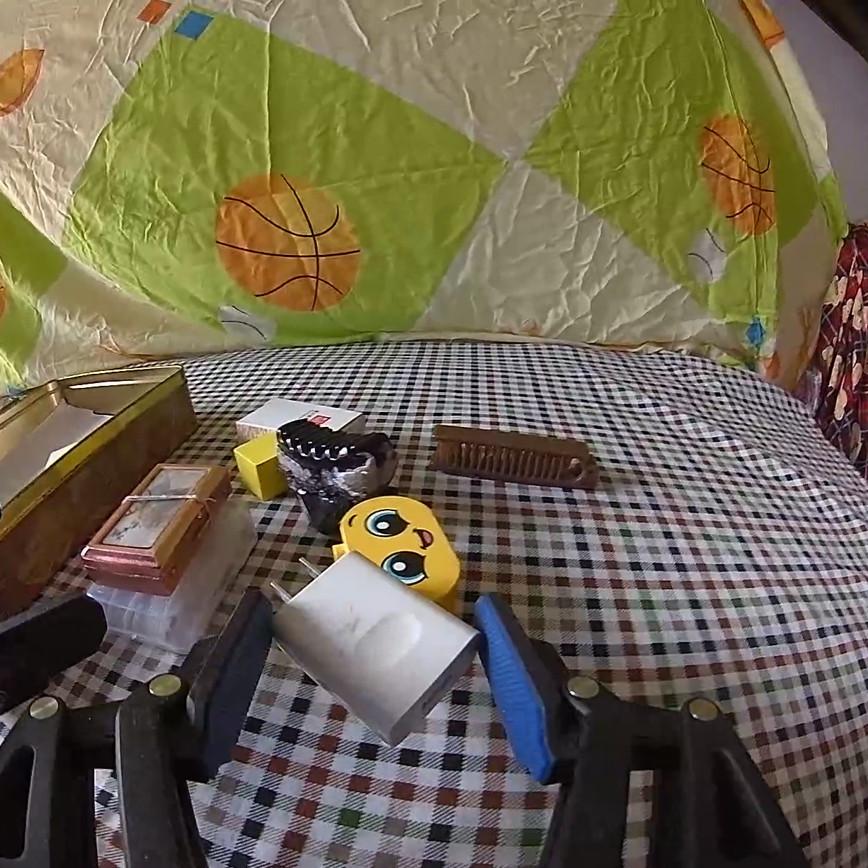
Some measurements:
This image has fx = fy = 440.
Prompt: Planning a pinch grasp on the brown comb: how wide is it?
Response: approx. 2.8 cm

Prompt: Depth-wise, the brown comb or the yellow face block at column 395, row 532: which comes first?
Response: the yellow face block

